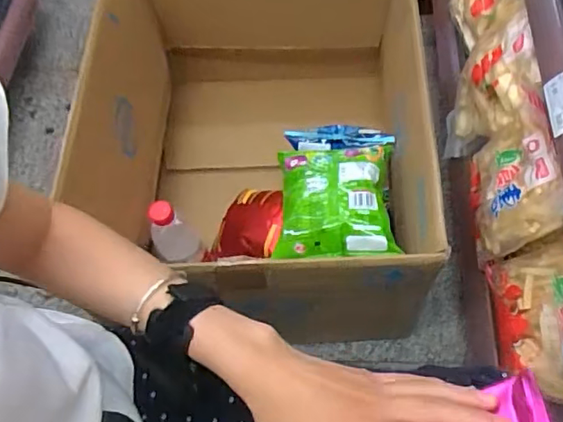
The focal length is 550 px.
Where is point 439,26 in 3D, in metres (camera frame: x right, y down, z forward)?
(0.340, -0.400, 1.146)

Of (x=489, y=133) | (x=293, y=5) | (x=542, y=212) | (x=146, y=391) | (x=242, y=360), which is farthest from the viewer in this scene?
(x=293, y=5)

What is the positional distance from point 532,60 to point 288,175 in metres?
0.36

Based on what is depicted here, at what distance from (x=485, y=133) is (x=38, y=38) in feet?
3.27

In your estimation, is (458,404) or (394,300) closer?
(458,404)

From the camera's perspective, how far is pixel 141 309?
39.8 cm

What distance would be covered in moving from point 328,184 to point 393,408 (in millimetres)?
400

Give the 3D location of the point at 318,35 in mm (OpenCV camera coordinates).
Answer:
(69, -321, 992)

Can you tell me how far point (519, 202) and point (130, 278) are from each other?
483 mm

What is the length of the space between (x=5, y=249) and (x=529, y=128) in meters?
0.58

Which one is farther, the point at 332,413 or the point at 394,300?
the point at 394,300

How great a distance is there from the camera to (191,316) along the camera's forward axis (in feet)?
1.28

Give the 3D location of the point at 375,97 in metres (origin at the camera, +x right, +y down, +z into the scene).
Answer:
(0.194, -0.234, 1.109)

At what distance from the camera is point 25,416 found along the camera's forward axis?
0.954 feet

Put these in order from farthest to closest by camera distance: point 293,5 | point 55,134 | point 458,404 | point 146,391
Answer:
point 55,134 > point 293,5 > point 146,391 > point 458,404

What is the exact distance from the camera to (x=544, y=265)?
2.189ft

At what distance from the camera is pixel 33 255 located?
398 mm

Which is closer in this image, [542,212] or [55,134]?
[542,212]

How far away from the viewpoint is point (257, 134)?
1077 millimetres

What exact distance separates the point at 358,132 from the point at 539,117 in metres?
0.29

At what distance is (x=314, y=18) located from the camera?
0.96 metres

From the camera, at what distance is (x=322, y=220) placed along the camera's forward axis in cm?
67.7

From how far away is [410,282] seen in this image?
0.62 m
